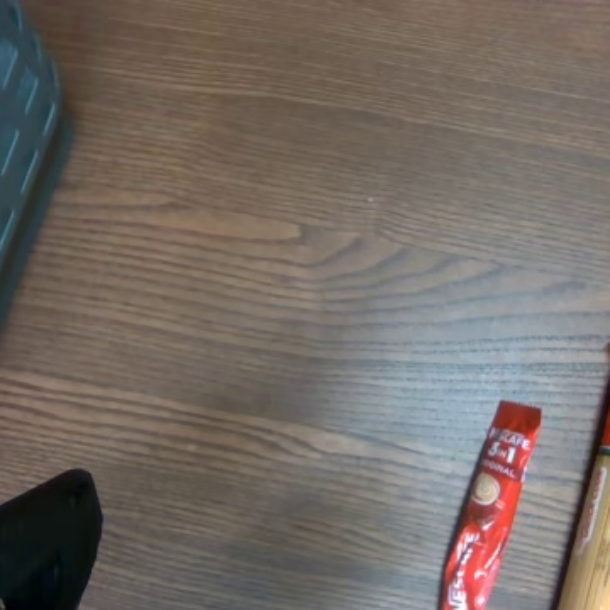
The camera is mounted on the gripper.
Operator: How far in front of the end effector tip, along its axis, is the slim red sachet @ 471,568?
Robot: About 139 millimeters.
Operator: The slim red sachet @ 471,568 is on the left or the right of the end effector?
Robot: Right.
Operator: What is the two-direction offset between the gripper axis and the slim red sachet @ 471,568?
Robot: 50 millimeters right, 192 millimeters down.
